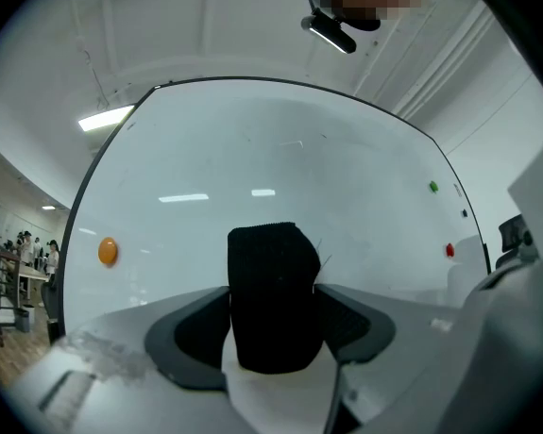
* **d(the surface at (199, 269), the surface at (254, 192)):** 98 millimeters
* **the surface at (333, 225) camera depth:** 156 millimeters
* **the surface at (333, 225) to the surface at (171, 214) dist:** 181 millimeters
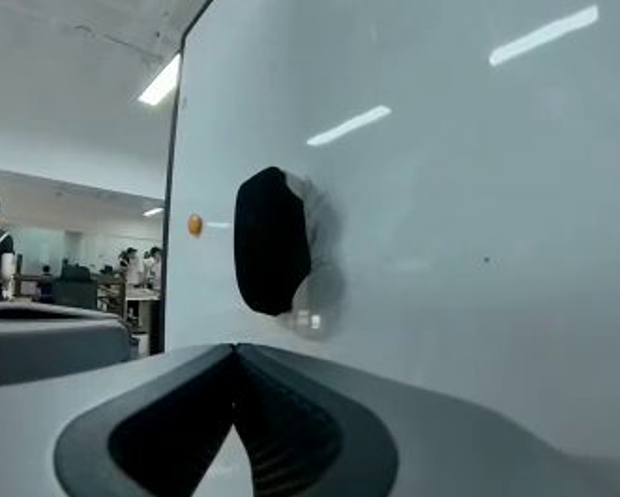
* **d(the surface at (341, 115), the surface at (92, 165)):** 4061 millimeters
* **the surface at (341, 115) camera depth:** 210 millimeters
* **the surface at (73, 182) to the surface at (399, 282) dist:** 4157 millimeters
